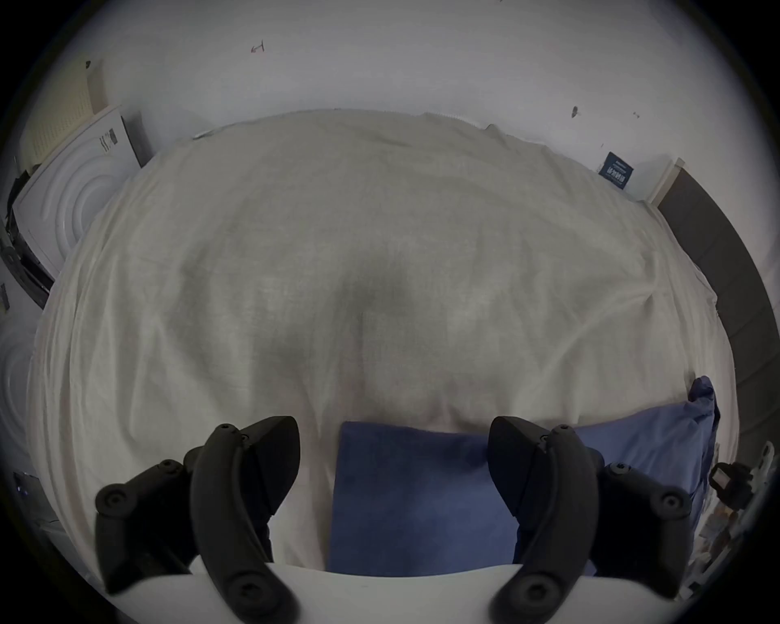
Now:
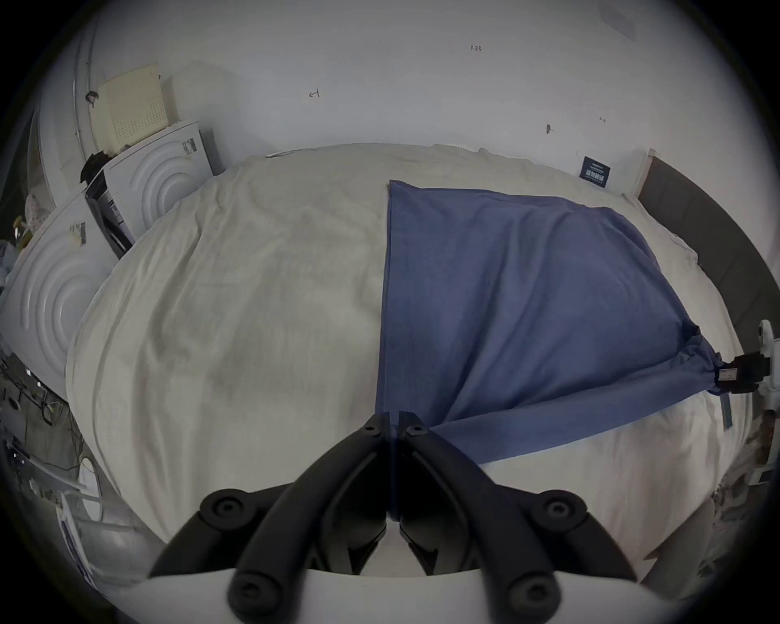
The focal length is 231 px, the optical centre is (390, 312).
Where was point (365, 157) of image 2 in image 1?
[315, 133]
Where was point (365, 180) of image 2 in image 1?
[298, 199]
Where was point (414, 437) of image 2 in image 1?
on the gripper
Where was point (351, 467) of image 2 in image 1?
on the gripper
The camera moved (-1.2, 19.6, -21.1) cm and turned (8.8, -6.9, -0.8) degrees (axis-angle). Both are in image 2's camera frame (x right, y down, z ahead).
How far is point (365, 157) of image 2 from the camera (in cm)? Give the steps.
Match in image 1: (315, 133)
Lens distortion: too large to triangulate
Depth ~ 57.8 cm
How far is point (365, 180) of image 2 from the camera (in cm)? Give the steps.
Match in image 1: (298, 199)
Lens distortion: too large to triangulate
Depth ~ 43.5 cm
